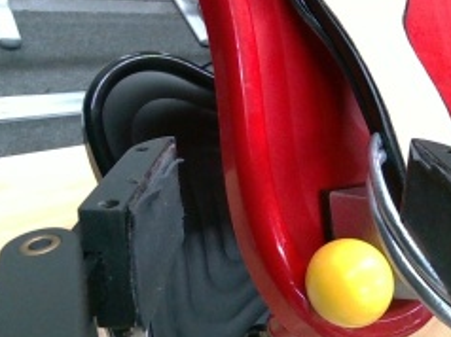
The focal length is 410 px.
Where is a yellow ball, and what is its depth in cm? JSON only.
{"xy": [349, 273], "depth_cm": 14.0}
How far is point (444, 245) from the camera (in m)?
0.089
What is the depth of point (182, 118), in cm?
36.8
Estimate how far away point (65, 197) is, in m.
0.474
